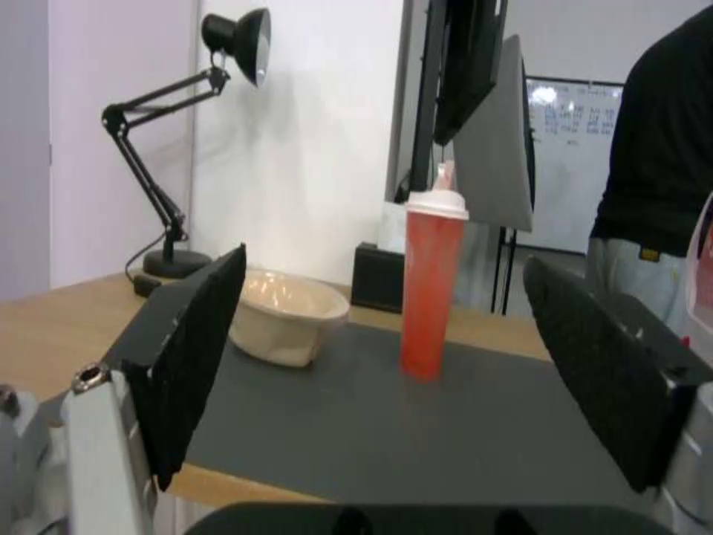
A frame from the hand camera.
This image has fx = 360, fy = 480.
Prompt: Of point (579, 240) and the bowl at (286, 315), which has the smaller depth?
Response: Going with the bowl at (286, 315).

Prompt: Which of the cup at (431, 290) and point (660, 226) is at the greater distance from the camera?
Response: Point (660, 226) is further away.

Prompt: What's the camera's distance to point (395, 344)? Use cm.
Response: 60.0 centimetres.

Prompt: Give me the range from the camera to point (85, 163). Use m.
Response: Maybe 0.983 metres.

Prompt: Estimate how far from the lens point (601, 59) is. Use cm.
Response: 255.3 centimetres or so.

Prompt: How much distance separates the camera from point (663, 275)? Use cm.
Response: It's 107.1 centimetres away.

